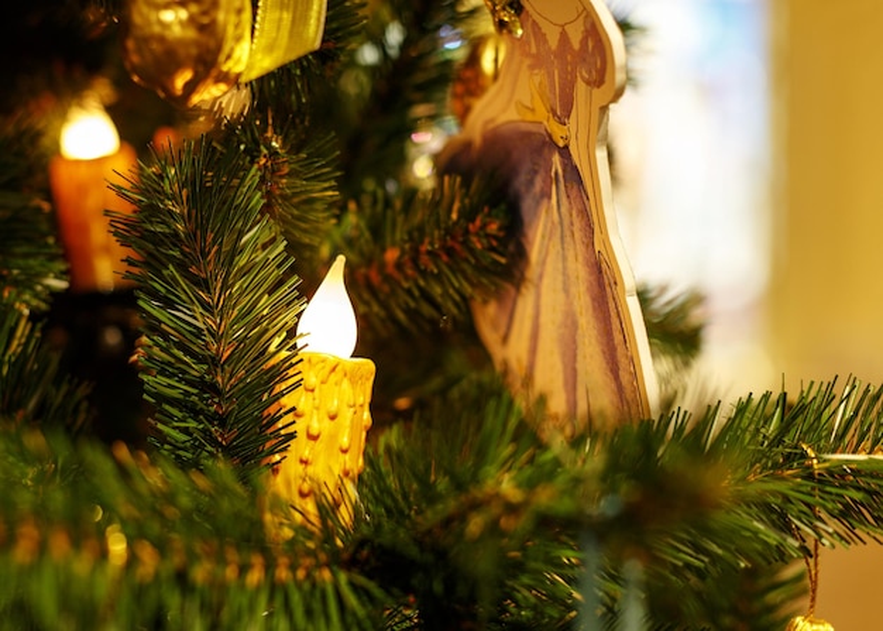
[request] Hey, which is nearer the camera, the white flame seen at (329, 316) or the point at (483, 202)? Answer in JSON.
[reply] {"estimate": "white flame seen at (329, 316)"}
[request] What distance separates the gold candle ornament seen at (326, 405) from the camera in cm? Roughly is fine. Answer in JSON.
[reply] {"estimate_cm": 45}
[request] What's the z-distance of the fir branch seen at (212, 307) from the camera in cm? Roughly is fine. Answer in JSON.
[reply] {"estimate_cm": 42}
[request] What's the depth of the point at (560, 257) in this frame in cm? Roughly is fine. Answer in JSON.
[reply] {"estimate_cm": 52}
